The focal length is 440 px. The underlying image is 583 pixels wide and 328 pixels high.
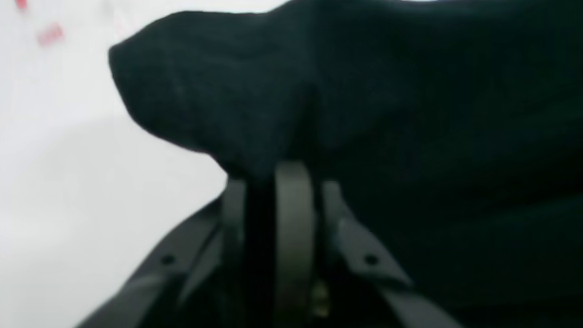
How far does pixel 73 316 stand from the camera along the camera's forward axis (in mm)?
248

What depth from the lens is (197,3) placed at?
0.223 metres

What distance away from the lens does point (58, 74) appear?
0.848 ft

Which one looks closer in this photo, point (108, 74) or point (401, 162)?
point (401, 162)

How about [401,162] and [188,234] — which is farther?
[401,162]

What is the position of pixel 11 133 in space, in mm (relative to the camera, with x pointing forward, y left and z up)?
(273, 178, 19)

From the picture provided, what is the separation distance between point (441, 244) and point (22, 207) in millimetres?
249

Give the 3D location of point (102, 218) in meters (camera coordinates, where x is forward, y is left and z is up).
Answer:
(0.241, 0.107, -0.031)

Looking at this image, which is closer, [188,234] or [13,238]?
[188,234]

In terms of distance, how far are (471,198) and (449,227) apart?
13mm

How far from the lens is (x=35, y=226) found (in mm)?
261

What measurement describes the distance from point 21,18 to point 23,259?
0.150m

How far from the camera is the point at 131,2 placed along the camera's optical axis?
239 millimetres

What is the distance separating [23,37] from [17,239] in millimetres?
126

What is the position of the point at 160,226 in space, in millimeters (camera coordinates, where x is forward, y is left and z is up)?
(224, 69, -33)

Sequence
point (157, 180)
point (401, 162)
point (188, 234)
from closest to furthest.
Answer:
point (188, 234) < point (401, 162) < point (157, 180)

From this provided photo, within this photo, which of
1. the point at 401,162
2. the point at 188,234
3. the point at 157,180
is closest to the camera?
the point at 188,234

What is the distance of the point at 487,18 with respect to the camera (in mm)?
165

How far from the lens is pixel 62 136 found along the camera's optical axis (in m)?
0.255

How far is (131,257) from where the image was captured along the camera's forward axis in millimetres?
231

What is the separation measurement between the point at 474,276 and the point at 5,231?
10.96 inches

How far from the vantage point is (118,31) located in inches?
9.50
